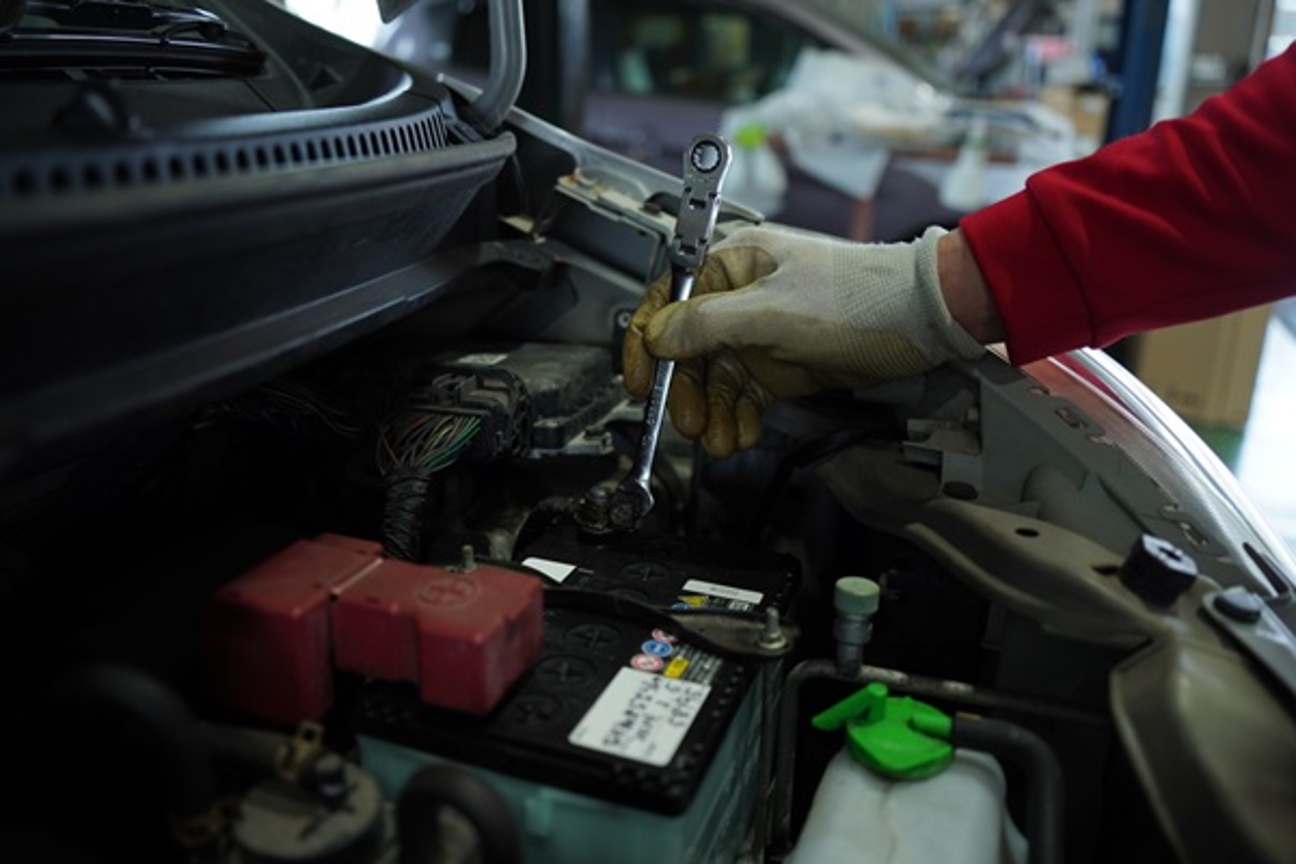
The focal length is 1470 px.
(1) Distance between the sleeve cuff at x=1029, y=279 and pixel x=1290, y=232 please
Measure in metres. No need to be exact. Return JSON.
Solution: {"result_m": 0.11}
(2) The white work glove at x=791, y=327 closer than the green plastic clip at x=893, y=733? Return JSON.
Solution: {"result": false}
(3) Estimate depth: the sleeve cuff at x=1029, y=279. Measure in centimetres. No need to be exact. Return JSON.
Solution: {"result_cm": 66}
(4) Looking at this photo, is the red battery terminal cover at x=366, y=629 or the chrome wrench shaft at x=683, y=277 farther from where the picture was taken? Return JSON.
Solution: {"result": "chrome wrench shaft"}
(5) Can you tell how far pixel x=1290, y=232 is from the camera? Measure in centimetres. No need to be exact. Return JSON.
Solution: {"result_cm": 65}
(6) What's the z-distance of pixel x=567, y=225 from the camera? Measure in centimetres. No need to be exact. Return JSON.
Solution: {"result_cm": 77}
